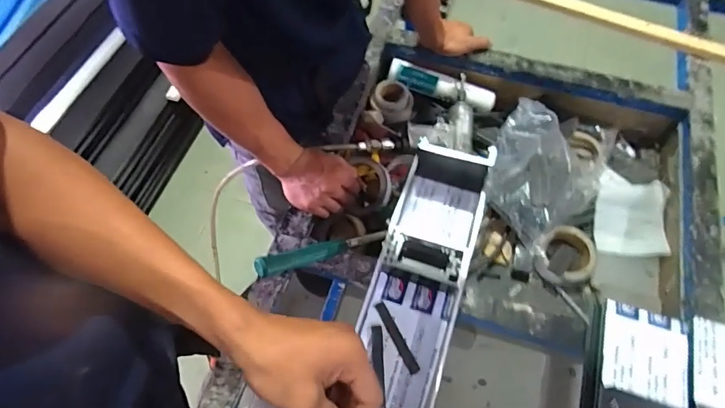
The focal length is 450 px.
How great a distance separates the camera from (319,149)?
0.75 metres

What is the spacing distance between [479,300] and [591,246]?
0.25 metres

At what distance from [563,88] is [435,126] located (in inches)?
9.98

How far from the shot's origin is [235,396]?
0.58 meters

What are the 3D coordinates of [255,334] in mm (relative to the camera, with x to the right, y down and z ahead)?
(-83, 102, 347)

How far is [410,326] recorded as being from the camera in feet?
1.88

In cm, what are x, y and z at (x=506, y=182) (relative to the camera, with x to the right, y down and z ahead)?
(24.8, -3.7, 77.0)

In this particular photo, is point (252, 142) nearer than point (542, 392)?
Yes

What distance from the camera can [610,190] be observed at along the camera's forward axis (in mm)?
791

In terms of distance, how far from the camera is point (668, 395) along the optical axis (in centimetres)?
53.1

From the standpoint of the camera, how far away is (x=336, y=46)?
0.61m

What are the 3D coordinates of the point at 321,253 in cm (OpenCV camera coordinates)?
(-5.8, 7.0, 63.6)

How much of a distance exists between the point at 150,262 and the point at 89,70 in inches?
63.26

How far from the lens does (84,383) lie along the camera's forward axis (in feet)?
1.05

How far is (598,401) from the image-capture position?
0.53m

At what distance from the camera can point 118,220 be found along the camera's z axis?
355 mm

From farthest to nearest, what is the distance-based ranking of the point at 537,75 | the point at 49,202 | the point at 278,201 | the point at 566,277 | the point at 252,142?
the point at 278,201
the point at 537,75
the point at 566,277
the point at 252,142
the point at 49,202

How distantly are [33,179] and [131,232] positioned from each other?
77 mm

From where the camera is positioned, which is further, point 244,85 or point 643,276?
point 643,276

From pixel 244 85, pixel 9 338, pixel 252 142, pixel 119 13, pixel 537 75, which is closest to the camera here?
pixel 9 338

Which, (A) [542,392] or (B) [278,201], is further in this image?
(A) [542,392]

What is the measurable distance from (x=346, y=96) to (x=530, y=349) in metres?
0.95

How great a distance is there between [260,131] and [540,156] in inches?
18.58
